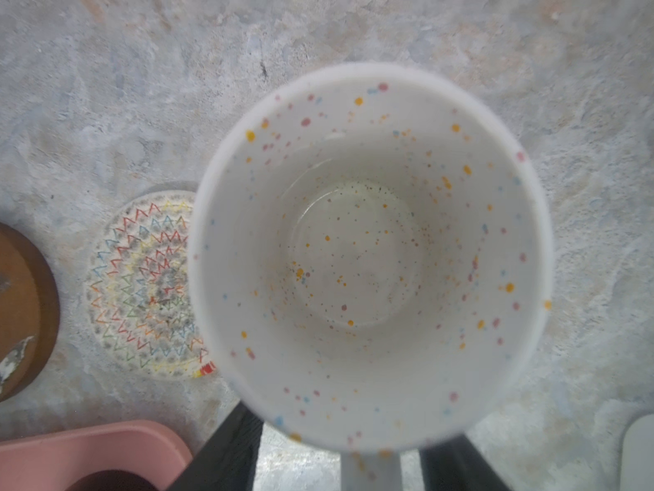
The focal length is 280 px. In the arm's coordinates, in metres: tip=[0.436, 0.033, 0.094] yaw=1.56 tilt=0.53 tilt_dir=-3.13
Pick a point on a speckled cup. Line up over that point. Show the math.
Speckled cup: pixel (370, 257)
Spot straight below the gripper: (345, 346)
Offset right in the image ≈ 0.013 m
Offset up in the image ≈ 0.049 m
Image right, in the arm's axes = (cos(yaw), sin(yaw)) = (cos(1.56), sin(1.56)) = (0.011, 1.000)
Image up, in the arm's axes = (-sin(yaw), cos(yaw)) = (-1.000, 0.011)
Move = offset right · image right + offset up · image up = 0.013 · (0.011, 1.000) + 0.049 · (-1.000, 0.011) = (-0.049, 0.014) m
Target = tip + move = (0.436, 0.033) + (-0.049, 0.014) = (0.387, 0.047) m
Length of the move = √((-0.049)² + 0.014²) = 0.051 m
Already lined up (within 0.02 m)? 0.051 ≥ 0.02, so no
